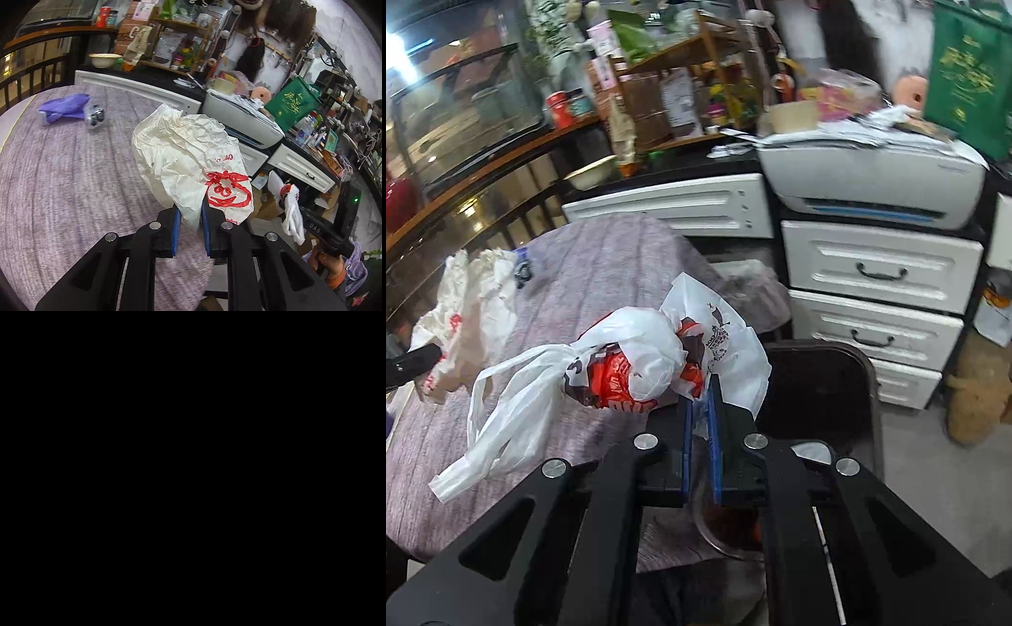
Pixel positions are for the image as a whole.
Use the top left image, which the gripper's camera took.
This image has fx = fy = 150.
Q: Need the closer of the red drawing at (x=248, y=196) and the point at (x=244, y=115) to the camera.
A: red drawing at (x=248, y=196)
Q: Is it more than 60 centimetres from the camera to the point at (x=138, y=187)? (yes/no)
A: No.
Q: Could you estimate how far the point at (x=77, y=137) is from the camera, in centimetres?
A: 24.5
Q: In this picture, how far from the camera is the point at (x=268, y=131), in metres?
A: 0.614
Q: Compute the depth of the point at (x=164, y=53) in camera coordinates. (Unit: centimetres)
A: 67.2
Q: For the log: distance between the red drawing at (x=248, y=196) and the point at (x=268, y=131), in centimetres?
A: 60.1
